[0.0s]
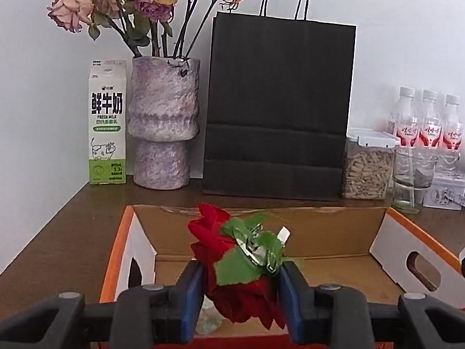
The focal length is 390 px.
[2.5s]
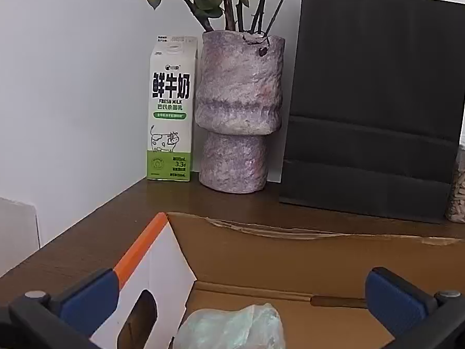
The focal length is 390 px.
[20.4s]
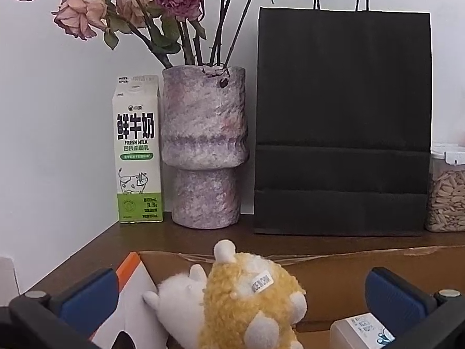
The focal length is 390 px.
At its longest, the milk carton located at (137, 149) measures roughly 24cm.
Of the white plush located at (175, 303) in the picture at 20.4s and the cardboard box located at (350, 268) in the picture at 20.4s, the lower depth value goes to the white plush.
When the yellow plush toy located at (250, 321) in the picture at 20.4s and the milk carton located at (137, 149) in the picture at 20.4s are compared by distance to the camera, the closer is the yellow plush toy.
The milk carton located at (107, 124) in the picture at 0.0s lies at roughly 69cm from the camera.
